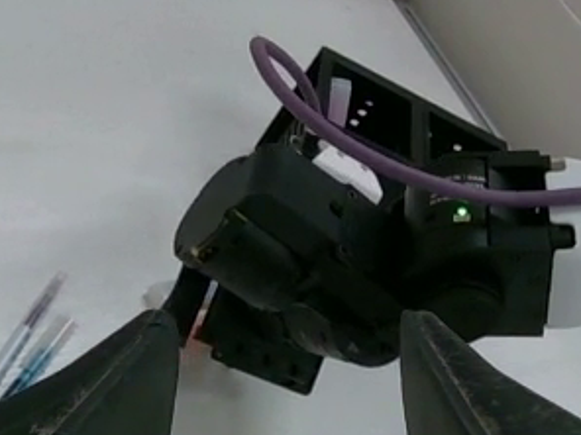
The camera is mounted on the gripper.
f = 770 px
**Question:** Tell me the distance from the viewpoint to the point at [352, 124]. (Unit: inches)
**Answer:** Close to 26 in.

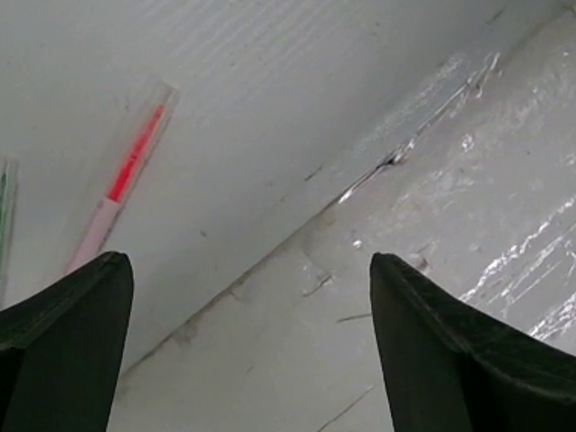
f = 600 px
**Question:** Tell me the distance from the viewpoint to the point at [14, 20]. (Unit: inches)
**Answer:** Close to 9 in.

